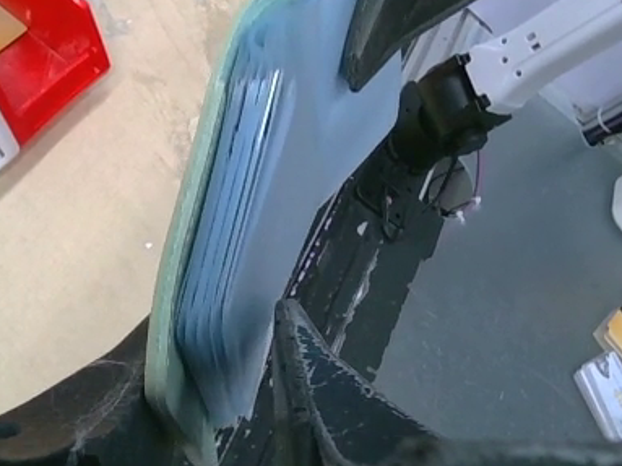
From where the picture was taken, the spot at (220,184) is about 4.3 inches away.
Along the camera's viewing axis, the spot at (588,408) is 29.3 inches out.
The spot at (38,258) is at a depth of 19.6 inches.
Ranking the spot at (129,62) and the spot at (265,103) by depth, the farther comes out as the spot at (129,62).
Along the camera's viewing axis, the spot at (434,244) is 28.1 inches out.
